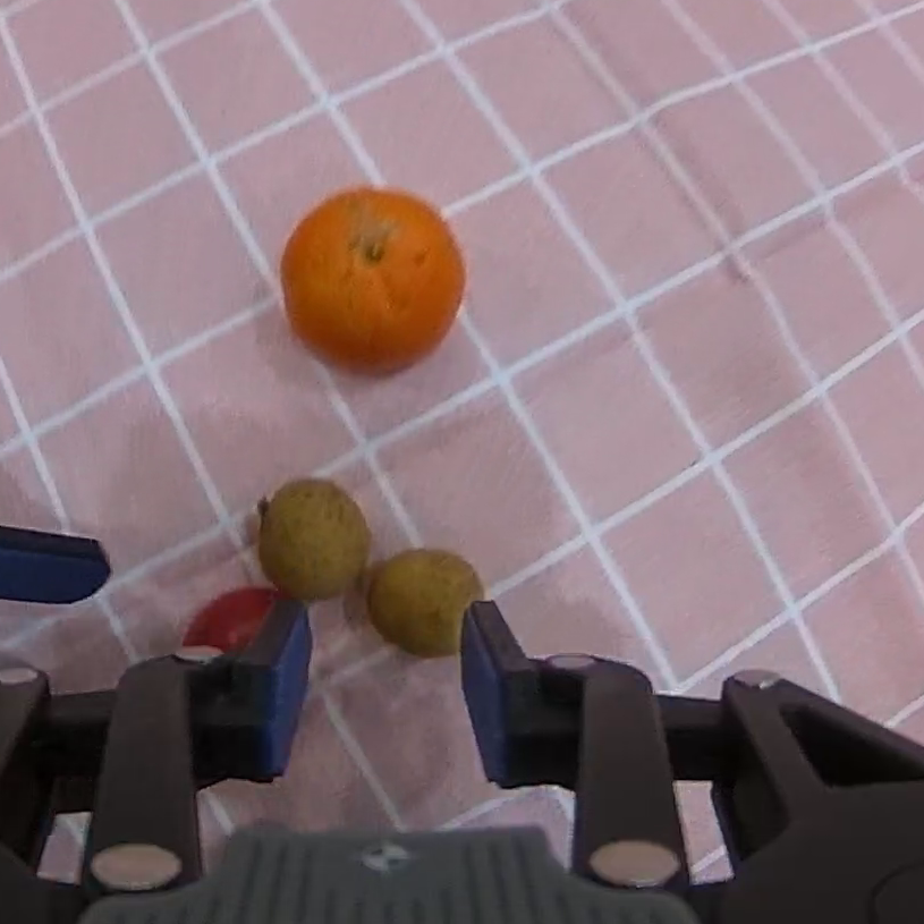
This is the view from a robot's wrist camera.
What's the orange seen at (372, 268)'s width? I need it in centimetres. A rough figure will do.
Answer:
Approx. 4 centimetres.
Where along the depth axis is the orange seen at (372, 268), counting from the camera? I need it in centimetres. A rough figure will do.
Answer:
Approx. 18 centimetres.
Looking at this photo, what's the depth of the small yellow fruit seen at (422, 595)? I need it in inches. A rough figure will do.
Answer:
Approx. 7 inches.
